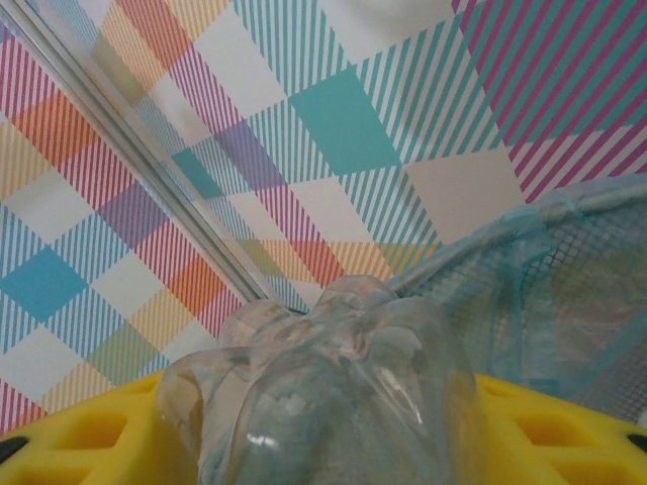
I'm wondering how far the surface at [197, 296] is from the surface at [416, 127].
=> roughly 59.9 centimeters
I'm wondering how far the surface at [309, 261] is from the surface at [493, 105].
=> roughly 36.8 centimeters
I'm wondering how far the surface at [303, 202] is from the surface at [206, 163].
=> roughly 18.4 centimeters
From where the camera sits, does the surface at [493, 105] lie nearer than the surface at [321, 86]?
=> Yes
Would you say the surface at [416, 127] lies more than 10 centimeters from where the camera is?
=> Yes
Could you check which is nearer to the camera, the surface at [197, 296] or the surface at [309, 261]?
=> The surface at [309, 261] is closer.
